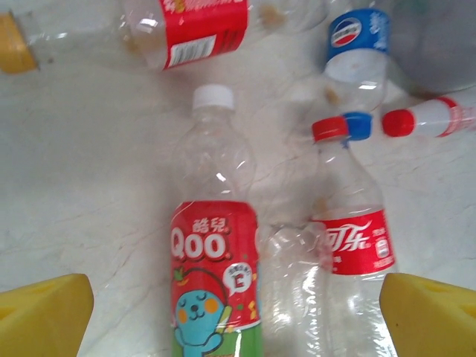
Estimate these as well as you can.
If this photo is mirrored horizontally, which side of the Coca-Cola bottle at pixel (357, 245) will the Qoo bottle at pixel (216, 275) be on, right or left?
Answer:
Right.
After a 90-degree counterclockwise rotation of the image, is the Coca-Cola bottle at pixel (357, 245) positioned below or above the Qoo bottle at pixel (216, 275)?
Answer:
Above.
